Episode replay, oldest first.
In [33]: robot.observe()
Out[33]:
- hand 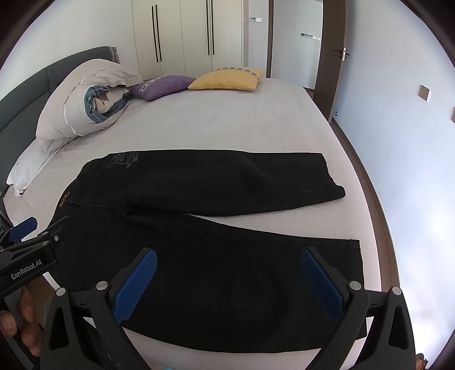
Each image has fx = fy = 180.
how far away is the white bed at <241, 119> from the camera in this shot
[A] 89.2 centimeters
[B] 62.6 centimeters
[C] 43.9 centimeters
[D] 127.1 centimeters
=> [B]
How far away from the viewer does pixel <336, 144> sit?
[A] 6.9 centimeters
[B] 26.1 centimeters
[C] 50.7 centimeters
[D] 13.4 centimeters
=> [C]
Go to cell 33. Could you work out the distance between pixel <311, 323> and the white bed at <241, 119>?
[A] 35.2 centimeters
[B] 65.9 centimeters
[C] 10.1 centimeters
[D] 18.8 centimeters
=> [B]
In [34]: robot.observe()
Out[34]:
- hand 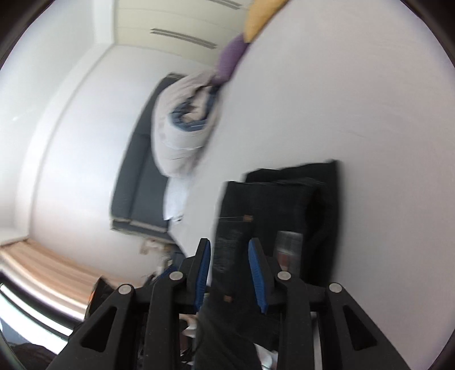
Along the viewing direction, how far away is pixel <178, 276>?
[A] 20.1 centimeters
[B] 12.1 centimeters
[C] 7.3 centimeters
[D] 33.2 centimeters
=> [C]
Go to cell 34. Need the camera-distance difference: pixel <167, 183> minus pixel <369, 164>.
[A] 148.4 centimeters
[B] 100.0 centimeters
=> [A]
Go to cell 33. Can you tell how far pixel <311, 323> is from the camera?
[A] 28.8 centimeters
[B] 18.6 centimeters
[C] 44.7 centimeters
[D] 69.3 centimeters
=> [B]
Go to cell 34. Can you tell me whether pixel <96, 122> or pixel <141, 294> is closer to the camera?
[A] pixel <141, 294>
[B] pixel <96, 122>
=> [A]
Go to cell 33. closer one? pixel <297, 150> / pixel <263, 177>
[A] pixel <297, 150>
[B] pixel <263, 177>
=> [B]
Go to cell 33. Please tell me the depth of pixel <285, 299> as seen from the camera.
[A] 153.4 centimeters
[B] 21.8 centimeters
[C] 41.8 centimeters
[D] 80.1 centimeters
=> [B]
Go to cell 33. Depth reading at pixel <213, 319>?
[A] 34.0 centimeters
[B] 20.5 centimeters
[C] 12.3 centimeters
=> [B]
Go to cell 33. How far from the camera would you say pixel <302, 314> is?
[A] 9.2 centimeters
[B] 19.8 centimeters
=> [B]
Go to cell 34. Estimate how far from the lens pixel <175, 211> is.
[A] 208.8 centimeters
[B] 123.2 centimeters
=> [B]
